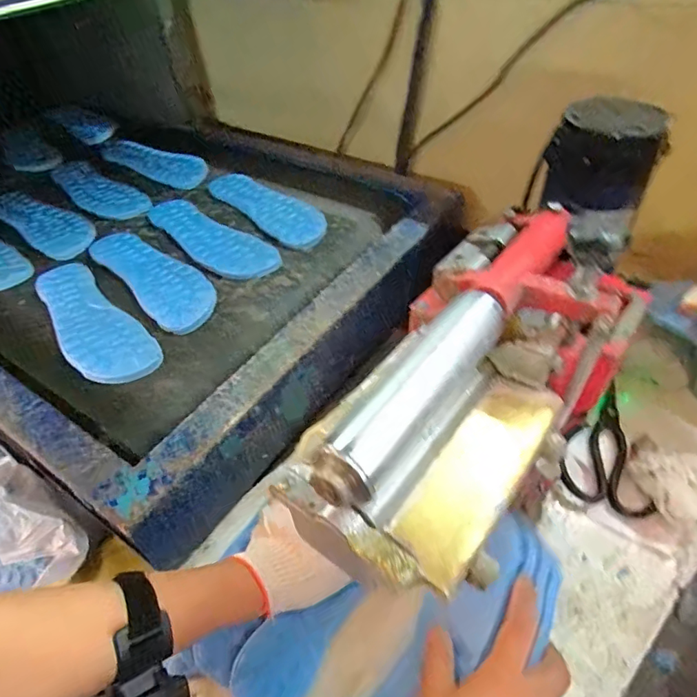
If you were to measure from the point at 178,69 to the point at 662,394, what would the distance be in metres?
0.96

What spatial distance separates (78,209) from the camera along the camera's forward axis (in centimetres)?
73.9

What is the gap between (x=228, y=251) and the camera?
2.103 feet

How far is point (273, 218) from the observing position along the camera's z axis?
27.87 inches

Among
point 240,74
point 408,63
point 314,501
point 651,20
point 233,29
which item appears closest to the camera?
point 314,501

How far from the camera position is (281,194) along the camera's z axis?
74.7 cm

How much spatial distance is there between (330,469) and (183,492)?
228mm

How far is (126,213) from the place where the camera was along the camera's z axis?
745 millimetres

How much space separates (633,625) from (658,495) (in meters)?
0.12

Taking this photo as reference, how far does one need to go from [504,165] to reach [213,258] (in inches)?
15.68

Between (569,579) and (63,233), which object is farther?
(63,233)

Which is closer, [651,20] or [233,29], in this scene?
[651,20]

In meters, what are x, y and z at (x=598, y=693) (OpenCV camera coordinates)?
(0.197, 0.272, 0.393)

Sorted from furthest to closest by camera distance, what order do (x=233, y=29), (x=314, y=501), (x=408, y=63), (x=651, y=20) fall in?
(x=233, y=29) > (x=408, y=63) > (x=651, y=20) > (x=314, y=501)

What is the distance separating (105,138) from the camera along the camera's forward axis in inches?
38.04

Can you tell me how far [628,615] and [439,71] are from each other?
0.66 m

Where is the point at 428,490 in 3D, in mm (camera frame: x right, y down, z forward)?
(47, 84, 294)

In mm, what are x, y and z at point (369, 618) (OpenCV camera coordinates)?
(18, 236, 438)

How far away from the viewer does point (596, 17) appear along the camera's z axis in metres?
0.53

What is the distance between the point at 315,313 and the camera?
0.55 m

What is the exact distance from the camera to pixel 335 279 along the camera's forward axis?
59.4 centimetres

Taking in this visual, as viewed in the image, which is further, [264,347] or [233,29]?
[233,29]

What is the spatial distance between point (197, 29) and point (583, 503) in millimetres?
869
